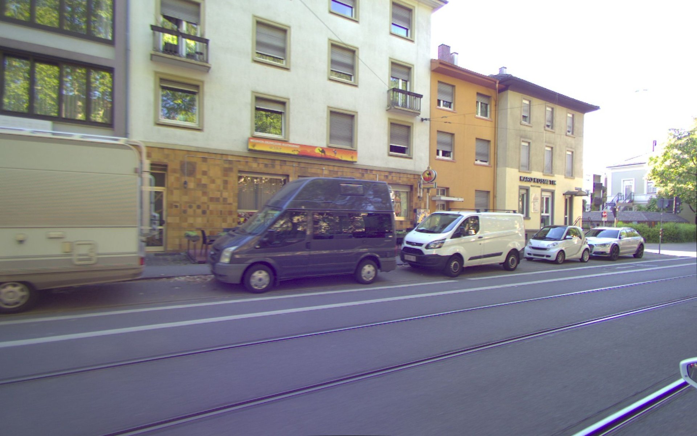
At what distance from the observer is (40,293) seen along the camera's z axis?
23.6 ft

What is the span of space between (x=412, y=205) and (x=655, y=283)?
11655mm

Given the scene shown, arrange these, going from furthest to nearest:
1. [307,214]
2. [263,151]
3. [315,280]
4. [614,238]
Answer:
[614,238] > [263,151] > [315,280] > [307,214]

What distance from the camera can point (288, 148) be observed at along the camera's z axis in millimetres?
15724

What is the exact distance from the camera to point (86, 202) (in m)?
6.26

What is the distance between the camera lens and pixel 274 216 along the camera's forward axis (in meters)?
8.27

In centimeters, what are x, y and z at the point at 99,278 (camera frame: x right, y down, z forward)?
(-457, 100, 649)

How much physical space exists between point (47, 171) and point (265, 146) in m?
9.61

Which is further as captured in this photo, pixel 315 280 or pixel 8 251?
pixel 315 280

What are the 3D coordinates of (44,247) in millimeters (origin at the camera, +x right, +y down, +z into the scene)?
(-5142, 434, 6001)

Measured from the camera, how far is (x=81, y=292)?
7468 mm

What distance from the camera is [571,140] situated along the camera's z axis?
26537 mm

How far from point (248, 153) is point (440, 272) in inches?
358

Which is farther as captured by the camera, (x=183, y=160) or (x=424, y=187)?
(x=424, y=187)

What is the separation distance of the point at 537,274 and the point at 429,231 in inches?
134

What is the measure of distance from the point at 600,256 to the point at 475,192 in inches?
302

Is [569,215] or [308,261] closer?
[308,261]

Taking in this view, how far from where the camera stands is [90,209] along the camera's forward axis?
628 cm

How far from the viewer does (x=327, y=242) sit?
892cm

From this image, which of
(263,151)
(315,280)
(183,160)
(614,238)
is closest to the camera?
(315,280)

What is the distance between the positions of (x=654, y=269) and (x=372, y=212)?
1049 centimetres

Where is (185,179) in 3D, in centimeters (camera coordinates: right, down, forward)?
(-640, -152, 1381)

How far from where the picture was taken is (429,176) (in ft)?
62.8
